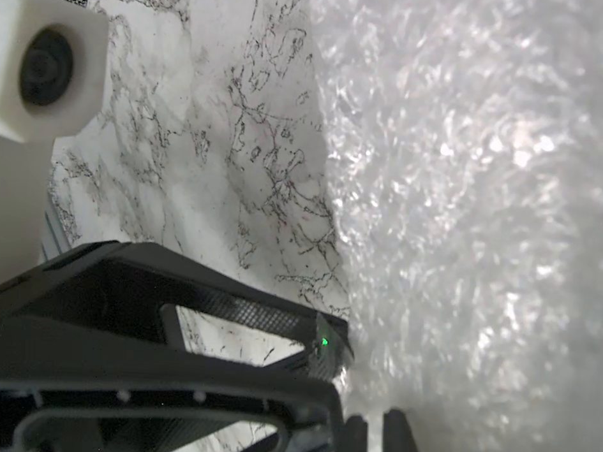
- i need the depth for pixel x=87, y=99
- ~4.6in
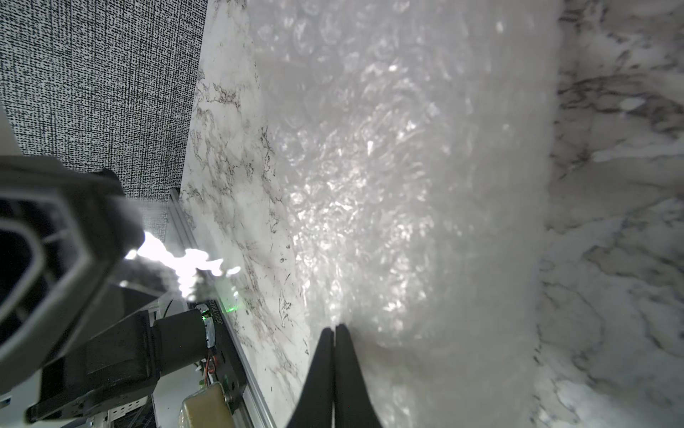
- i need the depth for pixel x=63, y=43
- ~14.4in
